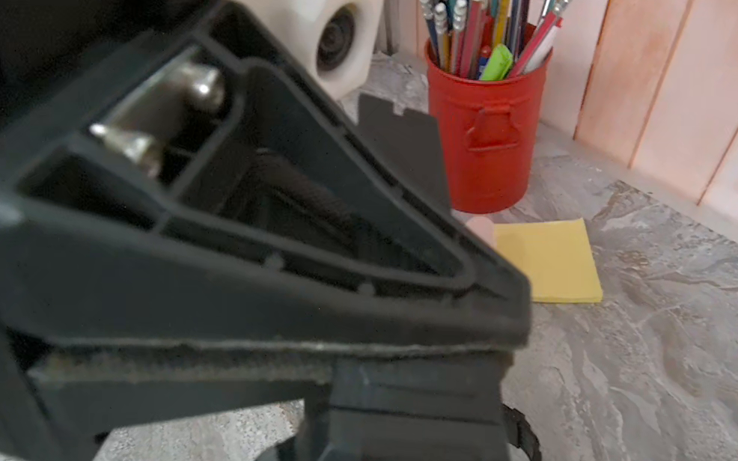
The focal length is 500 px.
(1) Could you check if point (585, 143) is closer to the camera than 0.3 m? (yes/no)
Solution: No
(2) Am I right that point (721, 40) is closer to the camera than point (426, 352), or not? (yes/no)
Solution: No
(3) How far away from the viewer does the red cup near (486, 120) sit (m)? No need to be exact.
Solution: ~0.39 m
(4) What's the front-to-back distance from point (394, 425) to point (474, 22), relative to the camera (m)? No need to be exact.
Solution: ~0.27 m
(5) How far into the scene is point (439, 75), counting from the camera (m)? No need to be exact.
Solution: ~0.39 m
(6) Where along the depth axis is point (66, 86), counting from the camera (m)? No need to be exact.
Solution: ~0.08 m
